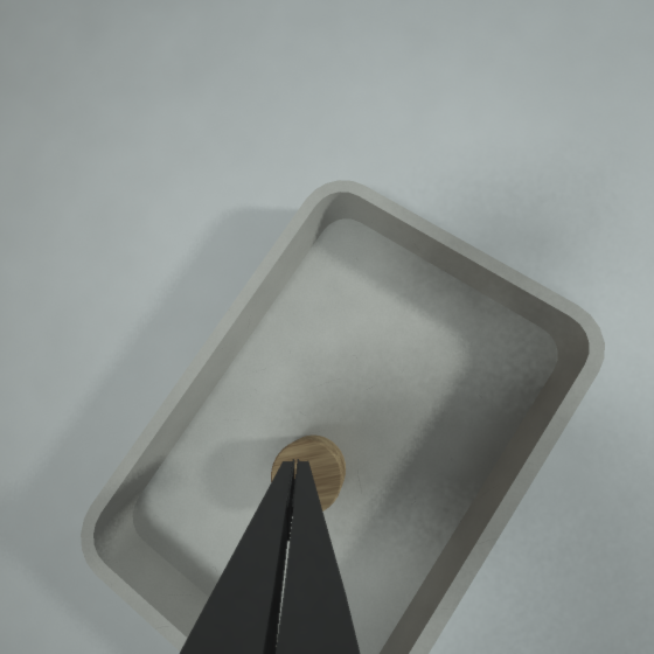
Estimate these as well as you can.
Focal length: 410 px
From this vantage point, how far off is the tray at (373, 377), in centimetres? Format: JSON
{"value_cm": 18.3}
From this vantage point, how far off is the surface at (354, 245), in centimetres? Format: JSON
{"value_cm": 19.5}
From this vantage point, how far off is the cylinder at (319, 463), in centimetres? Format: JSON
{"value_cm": 15.9}
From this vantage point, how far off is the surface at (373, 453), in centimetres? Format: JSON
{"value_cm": 17.7}
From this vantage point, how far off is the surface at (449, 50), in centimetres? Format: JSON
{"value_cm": 21.0}
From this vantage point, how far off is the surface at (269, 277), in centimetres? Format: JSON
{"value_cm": 17.2}
